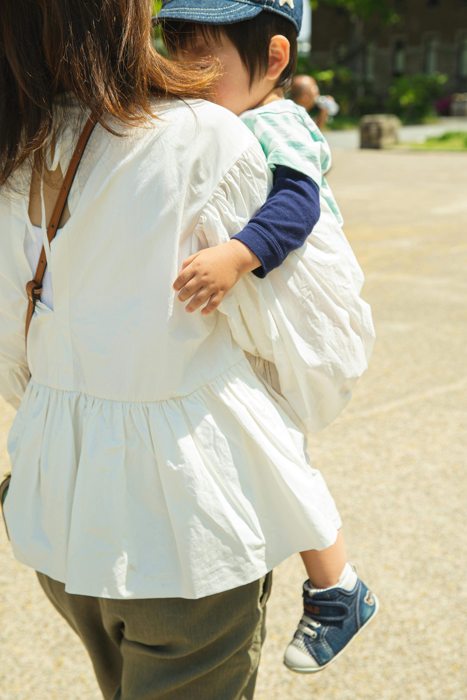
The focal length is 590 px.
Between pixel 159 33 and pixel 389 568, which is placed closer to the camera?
pixel 389 568

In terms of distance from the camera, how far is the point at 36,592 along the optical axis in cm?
229

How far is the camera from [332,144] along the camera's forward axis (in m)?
19.0

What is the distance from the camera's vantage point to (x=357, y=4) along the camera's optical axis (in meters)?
28.9

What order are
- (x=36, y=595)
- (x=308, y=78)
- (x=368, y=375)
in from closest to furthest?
(x=36, y=595), (x=368, y=375), (x=308, y=78)

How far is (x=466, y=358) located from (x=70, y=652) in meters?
3.26

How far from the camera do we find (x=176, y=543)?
103cm

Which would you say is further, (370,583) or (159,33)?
(159,33)

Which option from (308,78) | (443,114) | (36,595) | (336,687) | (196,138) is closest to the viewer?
(196,138)

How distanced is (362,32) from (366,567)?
3683 centimetres

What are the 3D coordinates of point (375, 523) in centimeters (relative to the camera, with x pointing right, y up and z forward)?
(62, -76, 261)

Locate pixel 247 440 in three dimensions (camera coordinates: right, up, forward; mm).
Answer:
(26, -165, 1077)

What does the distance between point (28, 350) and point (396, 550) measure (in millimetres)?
1877

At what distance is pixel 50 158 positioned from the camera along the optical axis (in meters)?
1.01

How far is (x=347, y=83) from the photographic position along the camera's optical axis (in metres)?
29.5

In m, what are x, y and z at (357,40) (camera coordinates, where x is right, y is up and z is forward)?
(7.09, 17.62, 33.84)

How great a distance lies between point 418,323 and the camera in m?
4.88

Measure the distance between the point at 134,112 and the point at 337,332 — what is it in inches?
22.3

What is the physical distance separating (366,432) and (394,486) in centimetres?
52

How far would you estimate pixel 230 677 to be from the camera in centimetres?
120

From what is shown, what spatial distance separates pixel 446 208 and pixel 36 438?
9.08m

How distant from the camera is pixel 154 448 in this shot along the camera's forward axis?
1.03 metres

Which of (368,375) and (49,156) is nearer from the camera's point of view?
(49,156)
